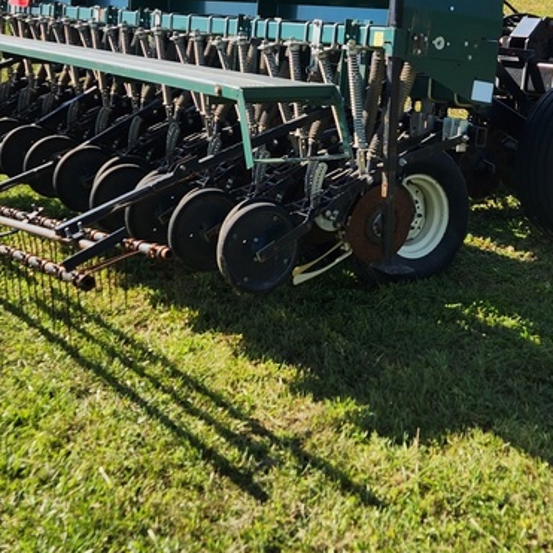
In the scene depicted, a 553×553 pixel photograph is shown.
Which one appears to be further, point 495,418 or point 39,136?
point 39,136

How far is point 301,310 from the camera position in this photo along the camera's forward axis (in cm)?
483

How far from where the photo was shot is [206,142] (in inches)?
207

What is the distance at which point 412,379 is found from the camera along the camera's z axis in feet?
13.5

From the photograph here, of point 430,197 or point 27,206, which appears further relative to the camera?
point 27,206

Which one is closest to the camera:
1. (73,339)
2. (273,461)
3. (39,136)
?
(273,461)

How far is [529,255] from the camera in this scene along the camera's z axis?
5.78 meters

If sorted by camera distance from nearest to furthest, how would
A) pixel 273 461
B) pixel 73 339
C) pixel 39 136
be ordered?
pixel 273 461 < pixel 73 339 < pixel 39 136

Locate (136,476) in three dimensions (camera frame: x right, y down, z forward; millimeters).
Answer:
(-517, 734, 3509)

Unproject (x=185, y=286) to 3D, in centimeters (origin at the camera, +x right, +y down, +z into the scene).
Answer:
(-51, 5, 520)

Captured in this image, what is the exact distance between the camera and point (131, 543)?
317cm

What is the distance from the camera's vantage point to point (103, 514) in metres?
3.30

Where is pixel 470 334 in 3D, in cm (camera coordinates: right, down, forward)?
(99, 29, 457)

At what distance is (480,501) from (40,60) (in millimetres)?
3988

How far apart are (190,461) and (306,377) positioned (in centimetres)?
80

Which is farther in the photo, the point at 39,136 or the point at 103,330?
the point at 39,136

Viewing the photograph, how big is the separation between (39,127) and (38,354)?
2.37 m

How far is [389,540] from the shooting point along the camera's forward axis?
10.3 feet

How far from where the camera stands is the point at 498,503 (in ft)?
10.8

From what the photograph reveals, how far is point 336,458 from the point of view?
3.59 m

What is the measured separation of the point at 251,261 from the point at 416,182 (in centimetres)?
131

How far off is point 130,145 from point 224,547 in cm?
312

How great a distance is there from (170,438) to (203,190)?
1.22 m
